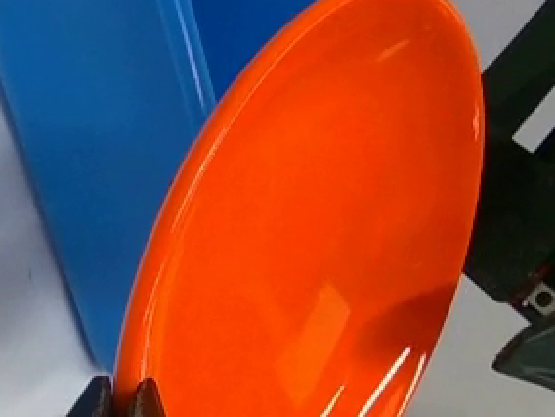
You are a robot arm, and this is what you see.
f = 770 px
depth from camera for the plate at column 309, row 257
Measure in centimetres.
21.6

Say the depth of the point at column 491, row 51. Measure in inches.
28.6

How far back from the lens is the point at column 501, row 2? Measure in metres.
0.716

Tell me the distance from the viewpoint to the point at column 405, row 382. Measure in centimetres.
24.9

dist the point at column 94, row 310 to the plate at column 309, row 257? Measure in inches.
12.1

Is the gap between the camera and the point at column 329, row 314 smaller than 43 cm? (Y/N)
Y

